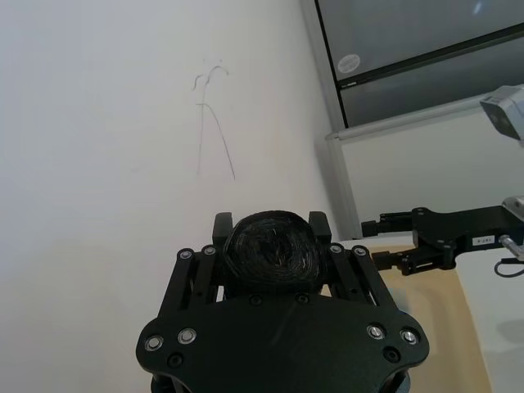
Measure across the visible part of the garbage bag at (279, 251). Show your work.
Physical span ~ 4.5 cm
Endpoints: (224, 255), (323, 249)
Apparent span = sqrt((323 - 224)**2 + (255 - 249)**2) = 99 px
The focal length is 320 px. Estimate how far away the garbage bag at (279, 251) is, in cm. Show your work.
Depth = focal length * physical span / apparent span = 320 * 4.5 / 99 = 14.5 cm
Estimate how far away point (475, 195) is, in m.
0.988
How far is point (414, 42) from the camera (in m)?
1.196
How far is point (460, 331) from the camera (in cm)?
45.9
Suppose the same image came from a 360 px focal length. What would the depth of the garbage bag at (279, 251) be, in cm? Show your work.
Depth = focal length * physical span / apparent span = 360 * 4.5 / 99 = 16.4 cm
